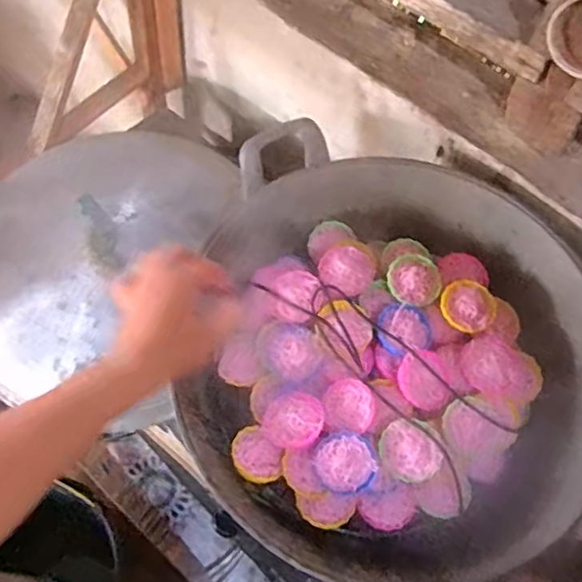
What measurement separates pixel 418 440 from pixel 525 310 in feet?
0.743

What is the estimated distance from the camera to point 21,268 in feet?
2.628

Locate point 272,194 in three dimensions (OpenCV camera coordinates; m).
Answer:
(-0.022, -0.112, 0.703)

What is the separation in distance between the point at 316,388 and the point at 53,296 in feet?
1.190

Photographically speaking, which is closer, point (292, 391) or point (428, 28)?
point (292, 391)

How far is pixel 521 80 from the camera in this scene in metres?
0.704

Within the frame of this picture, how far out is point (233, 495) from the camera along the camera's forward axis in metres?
0.609

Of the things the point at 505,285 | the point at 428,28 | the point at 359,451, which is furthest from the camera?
the point at 428,28

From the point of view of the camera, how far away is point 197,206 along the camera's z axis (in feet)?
2.783

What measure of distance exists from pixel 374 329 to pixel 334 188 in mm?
185

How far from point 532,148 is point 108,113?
2.201 ft

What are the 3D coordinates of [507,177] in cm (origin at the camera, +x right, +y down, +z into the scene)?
(26.2, -13.8, 73.9)

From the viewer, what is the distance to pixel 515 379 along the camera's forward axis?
2.145ft

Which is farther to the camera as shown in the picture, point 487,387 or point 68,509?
point 68,509

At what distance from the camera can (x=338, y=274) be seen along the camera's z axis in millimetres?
694

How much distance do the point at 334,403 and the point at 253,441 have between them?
0.308 ft

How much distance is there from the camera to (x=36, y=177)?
0.831 m

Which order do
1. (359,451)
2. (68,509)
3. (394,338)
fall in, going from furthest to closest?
(68,509) > (394,338) > (359,451)

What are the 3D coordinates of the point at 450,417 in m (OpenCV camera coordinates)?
(0.166, 0.132, 0.637)

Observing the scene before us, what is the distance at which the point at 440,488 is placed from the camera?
2.057ft

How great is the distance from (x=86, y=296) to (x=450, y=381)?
0.450 meters

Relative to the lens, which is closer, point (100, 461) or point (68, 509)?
point (100, 461)

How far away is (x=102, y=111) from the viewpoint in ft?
3.307
